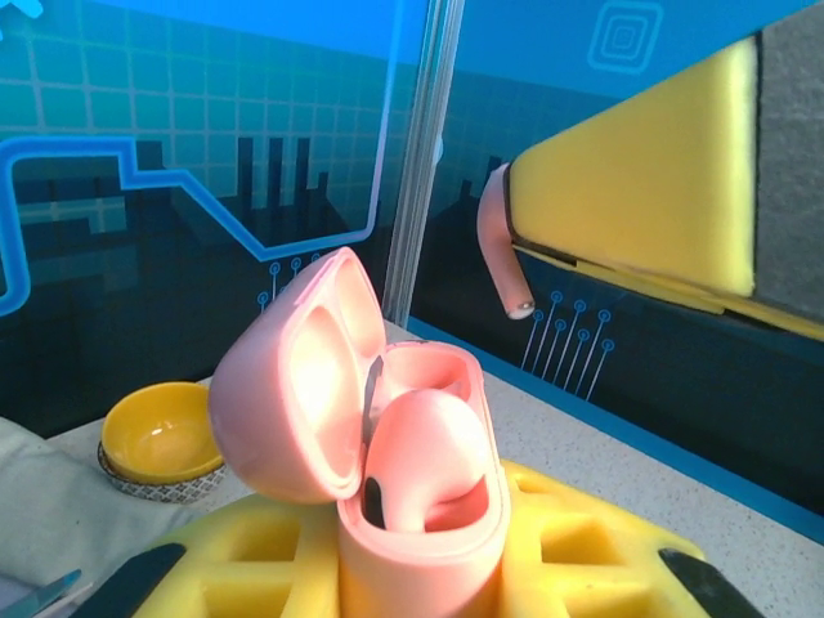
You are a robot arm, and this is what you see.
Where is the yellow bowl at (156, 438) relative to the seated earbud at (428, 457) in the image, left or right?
left
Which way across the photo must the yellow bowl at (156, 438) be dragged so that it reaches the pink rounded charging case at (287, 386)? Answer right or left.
right
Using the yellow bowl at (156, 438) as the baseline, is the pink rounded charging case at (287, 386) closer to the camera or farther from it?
closer
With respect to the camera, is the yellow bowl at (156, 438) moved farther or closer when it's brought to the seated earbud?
closer
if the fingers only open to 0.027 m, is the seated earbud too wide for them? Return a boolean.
False
